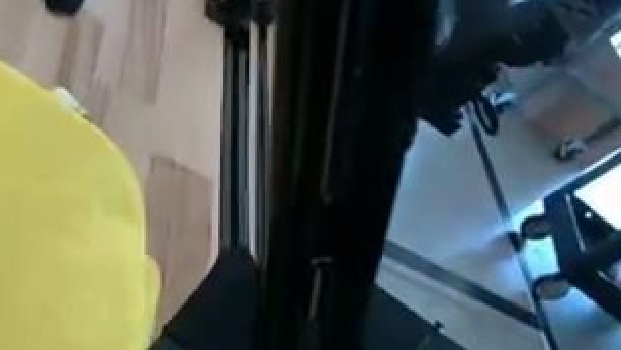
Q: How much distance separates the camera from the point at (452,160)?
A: Depth: 2.72 m.
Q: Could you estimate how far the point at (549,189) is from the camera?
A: It's 3.12 m away.
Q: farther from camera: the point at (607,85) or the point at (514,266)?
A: The point at (607,85), it's more distant.
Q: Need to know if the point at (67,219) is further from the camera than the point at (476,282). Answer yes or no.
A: no
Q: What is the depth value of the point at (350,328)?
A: Looks like 0.08 m.
